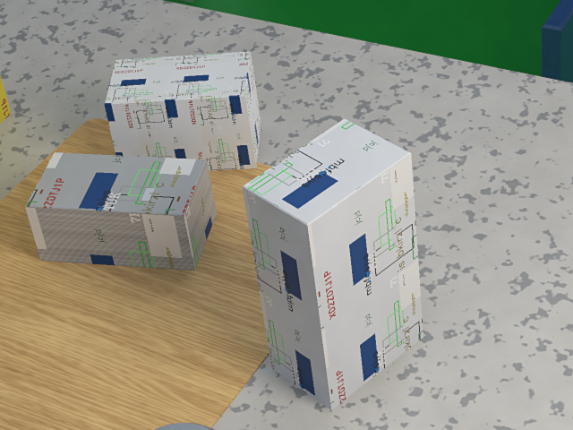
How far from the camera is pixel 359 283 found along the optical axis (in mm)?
958

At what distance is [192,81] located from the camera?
3.906 feet

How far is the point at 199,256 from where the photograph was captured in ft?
3.715

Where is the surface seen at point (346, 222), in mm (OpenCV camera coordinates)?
(38, 5, 919)

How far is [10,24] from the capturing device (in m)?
1.441

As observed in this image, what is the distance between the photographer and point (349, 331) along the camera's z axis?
0.973 m

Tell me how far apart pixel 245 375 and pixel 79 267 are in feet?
0.620

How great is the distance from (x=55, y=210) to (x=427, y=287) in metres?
0.290

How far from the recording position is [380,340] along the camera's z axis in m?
1.005

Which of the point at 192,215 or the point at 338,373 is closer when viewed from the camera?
the point at 338,373

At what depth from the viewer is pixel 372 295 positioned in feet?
3.195

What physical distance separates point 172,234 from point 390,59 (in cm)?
32.4

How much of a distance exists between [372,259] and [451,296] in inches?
5.39

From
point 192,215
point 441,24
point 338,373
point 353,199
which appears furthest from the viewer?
point 441,24

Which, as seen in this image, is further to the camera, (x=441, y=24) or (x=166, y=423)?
(x=441, y=24)

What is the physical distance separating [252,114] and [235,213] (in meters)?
0.089

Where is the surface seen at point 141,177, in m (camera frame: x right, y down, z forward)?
(-0.112, -0.029, 1.128)

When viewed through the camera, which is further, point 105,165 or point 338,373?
point 105,165

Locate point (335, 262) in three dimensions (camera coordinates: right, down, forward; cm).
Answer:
(3.1, 3.0, 92.8)

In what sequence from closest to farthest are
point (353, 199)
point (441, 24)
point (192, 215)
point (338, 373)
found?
point (353, 199)
point (338, 373)
point (192, 215)
point (441, 24)

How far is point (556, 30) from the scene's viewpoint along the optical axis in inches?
85.83

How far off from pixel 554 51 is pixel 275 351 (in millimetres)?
1305

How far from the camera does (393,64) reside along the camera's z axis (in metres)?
1.314
